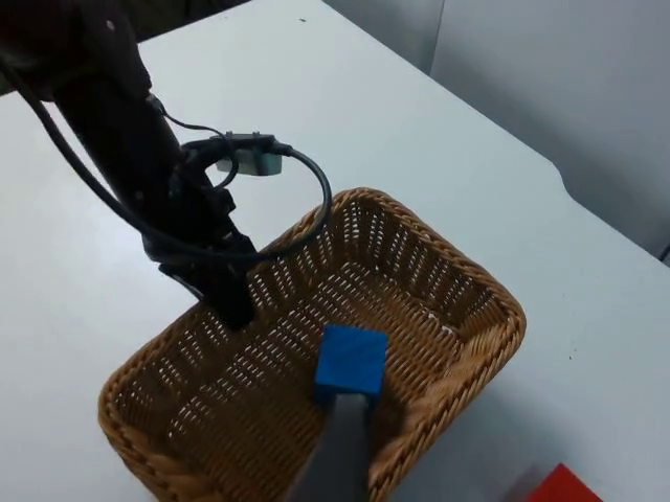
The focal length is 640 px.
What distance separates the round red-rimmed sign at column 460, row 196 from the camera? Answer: no round red-rimmed sign in this image
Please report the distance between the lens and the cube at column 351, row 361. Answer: 0.475 metres
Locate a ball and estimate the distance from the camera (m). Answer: not found
